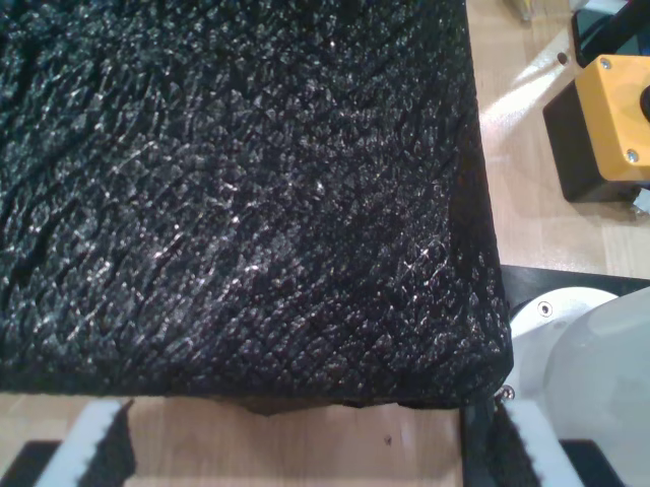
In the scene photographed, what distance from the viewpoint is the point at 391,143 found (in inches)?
10.24

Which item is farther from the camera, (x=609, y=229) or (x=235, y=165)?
(x=609, y=229)

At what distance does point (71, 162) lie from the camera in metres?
0.22

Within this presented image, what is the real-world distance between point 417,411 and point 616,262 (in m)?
0.16

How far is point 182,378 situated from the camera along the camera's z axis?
213mm

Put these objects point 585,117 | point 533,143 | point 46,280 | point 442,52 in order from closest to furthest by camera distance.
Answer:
point 46,280 → point 442,52 → point 585,117 → point 533,143

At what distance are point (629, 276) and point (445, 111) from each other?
0.590 ft

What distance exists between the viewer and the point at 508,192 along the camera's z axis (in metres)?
0.38

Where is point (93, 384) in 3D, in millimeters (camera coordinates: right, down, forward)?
(-78, 45, 209)

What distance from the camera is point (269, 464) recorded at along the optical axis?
30.1 centimetres

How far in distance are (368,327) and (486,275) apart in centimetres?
5.9

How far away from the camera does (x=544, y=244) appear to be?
1.216 ft

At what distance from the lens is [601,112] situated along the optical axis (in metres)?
0.34

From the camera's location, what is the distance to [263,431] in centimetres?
30.4

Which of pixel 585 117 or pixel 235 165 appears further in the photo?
pixel 585 117

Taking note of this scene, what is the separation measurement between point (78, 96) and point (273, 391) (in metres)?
0.13

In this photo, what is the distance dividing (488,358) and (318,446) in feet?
0.36

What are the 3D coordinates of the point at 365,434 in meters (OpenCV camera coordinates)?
(0.020, 0.095, 0.316)

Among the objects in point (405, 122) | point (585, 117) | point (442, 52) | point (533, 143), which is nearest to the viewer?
point (405, 122)

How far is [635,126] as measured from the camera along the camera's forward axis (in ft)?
1.10

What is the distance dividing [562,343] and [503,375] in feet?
0.27

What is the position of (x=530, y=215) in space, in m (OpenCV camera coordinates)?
(0.123, -0.020, 0.374)
